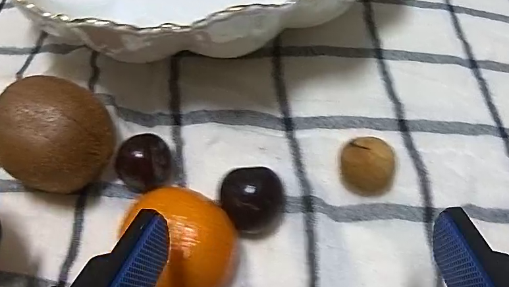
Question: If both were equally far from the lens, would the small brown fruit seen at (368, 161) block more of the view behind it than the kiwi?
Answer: no

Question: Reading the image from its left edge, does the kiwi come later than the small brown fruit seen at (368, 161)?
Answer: no

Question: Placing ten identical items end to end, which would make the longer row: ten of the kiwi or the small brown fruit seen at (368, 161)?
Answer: the kiwi

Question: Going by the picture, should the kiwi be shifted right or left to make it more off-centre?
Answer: left

